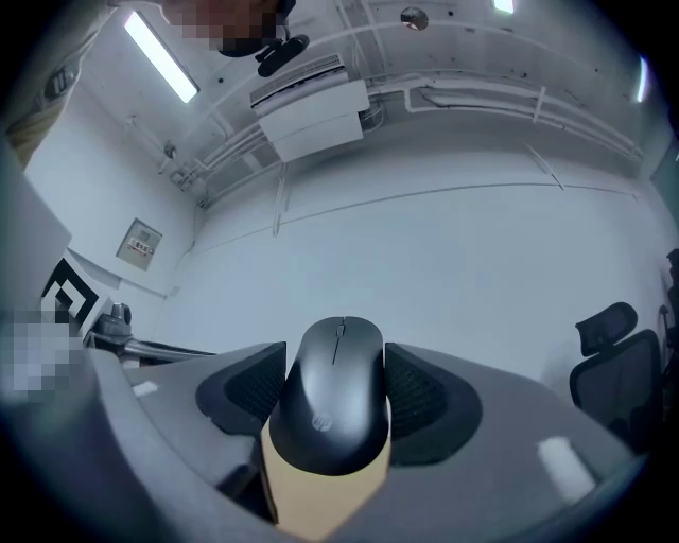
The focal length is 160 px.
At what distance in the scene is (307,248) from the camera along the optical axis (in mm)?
1029

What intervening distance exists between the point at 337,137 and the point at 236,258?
4.446 ft

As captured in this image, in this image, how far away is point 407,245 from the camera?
2.653 feet

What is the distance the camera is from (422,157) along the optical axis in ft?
3.468

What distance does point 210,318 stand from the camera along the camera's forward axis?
109.0 centimetres

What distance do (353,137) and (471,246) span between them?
3.996ft

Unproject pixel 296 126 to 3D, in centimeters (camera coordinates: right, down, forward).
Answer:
(-33.3, -115.5, 104.8)

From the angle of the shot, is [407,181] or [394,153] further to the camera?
[394,153]

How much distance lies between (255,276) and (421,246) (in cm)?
109.3

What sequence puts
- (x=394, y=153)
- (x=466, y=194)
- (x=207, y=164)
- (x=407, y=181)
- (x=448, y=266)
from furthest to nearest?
(x=207, y=164)
(x=394, y=153)
(x=407, y=181)
(x=466, y=194)
(x=448, y=266)

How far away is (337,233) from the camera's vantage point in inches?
39.23

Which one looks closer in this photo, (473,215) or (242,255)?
(473,215)

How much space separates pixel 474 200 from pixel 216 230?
2428mm

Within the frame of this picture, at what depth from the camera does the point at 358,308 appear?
762 millimetres

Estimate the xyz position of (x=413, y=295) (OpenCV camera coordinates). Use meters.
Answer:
(0.352, 0.129, 0.698)

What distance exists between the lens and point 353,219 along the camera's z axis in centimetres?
100.5

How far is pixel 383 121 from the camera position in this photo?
123.1 cm
